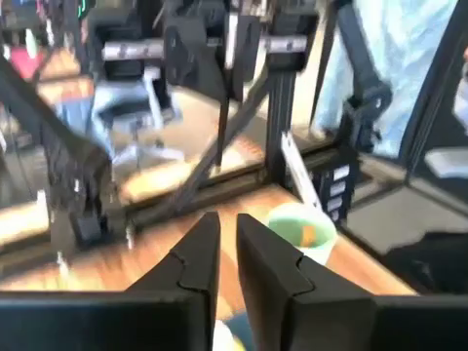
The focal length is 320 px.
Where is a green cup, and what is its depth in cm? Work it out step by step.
Pixel: (292, 215)
Opposite edges: (277, 206), (332, 246)
Size in pixels = √((332 − 277)² + (246 − 206)²) = 68 px
Physical size ≈ 8.3 cm
Distance = focal length × physical size ÷ size in pixels = 320 × 8.3 ÷ 68 = 39.1 cm
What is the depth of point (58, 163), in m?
0.43
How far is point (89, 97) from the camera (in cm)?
140.6
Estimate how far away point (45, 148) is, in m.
0.43
